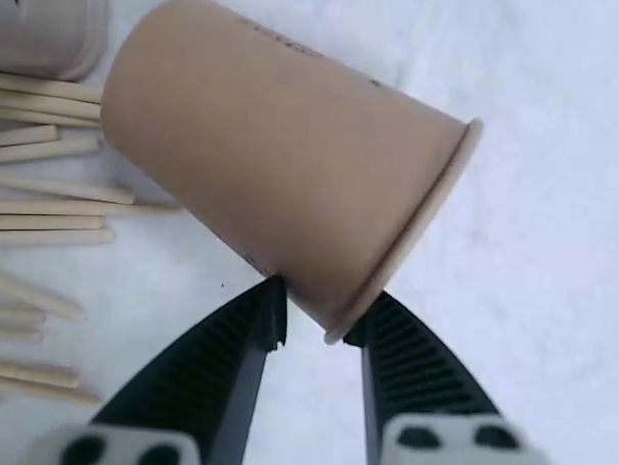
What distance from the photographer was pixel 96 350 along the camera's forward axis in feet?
0.642

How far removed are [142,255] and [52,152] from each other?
49 mm

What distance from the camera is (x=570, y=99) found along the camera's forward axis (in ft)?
0.545

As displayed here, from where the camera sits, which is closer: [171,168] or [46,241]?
[171,168]

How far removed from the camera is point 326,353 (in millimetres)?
197

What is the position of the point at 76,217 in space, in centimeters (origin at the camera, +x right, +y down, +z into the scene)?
(-8.9, -0.6, 17.6)

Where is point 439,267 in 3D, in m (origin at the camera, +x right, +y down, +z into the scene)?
(0.052, 0.014, 0.185)

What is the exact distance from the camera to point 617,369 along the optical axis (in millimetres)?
199

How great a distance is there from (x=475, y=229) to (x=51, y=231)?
16.4 centimetres

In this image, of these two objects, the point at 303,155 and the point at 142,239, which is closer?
the point at 303,155

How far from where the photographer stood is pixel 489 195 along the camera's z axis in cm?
17.6

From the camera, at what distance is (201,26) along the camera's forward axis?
0.432 ft

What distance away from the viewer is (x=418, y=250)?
0.183 meters

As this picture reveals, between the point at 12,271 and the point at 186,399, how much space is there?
136 mm

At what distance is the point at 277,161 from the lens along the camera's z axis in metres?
0.118

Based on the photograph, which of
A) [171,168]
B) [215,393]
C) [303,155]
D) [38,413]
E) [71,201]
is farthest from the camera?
[38,413]

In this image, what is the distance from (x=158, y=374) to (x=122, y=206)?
0.326ft
